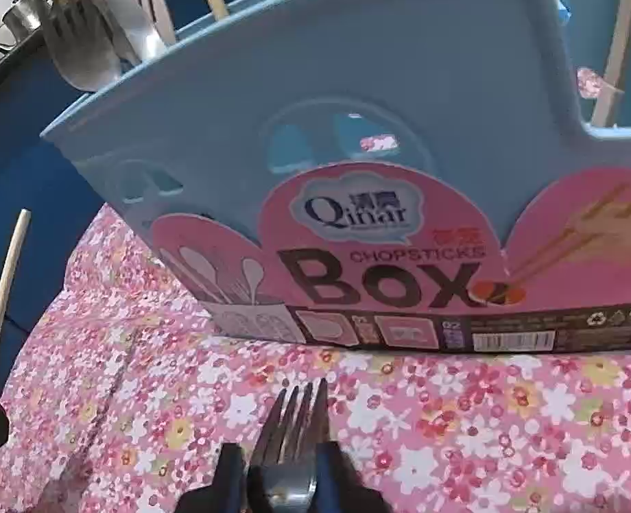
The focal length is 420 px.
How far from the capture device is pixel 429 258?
0.099m

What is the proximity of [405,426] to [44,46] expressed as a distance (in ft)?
1.839

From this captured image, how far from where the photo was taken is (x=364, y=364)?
0.136m

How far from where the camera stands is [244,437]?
5.23 inches

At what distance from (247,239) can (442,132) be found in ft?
0.202

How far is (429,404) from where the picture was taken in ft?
0.383

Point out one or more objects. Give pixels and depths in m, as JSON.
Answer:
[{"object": "floral tablecloth", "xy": [583, 456], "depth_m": 0.087}, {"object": "metal fork", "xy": [284, 490], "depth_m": 0.106}]

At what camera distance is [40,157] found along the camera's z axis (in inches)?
17.75

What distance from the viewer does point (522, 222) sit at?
84mm

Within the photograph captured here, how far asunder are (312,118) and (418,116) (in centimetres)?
2.0

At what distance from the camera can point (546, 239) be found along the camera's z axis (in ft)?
0.280

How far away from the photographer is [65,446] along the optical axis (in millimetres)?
166

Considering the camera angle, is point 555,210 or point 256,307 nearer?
point 555,210

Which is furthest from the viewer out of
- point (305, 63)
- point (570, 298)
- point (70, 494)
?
point (70, 494)

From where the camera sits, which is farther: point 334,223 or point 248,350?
point 248,350

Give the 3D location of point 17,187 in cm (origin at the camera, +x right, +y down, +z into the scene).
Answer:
(-37.4, -11.1, 44.2)

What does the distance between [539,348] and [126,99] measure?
13.1 cm

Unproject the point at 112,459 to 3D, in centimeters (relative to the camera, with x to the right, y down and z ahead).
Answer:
(-8.7, 8.4, 14.9)
